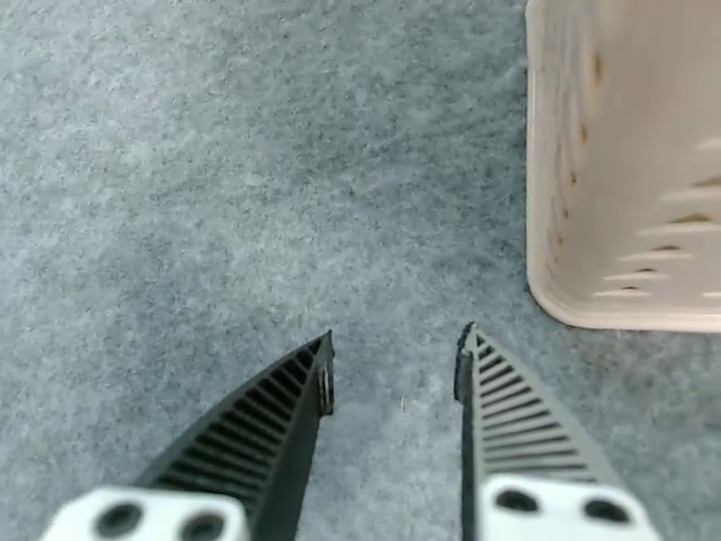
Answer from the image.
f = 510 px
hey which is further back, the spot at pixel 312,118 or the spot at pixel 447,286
spot at pixel 312,118

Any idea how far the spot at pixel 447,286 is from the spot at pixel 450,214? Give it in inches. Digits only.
1.1

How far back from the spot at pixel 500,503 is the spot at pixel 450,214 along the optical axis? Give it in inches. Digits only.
4.2

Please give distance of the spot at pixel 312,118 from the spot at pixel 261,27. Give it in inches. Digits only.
2.4

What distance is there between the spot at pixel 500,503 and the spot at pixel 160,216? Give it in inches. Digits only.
7.3

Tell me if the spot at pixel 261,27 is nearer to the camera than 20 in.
Yes.

